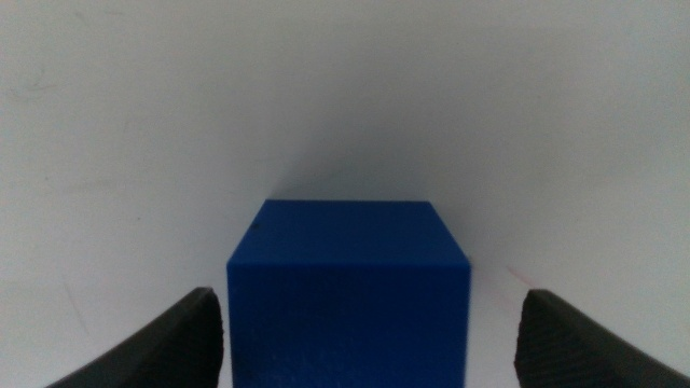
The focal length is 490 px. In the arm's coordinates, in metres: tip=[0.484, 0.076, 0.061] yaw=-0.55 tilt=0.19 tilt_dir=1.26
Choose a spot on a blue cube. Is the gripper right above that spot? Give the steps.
Blue cube: pixel (347, 290)
Spot straight below the gripper: (372, 322)
Error right in the image ≈ -0.006 m
Error up in the image ≈ 0.012 m
Image right, in the arm's axes = (cos(yaw), sin(yaw)) = (cos(-0.55), sin(-0.55)) = (0.853, -0.523)
Image up, in the arm's axes = (-sin(yaw), cos(yaw)) = (0.523, 0.853)
Move = error right · image right + error up · image up = -0.006 · (0.853, -0.523) + 0.012 · (0.523, 0.853) = (0.001, 0.013) m
Target = tip + move = (0.484, 0.076) + (0.001, 0.013) = (0.485, 0.089) m
Distance to move = √(0.001² + 0.013²) = 0.013 m
Lined up (within 0.02 m)? 0.013 < 0.02, so yes
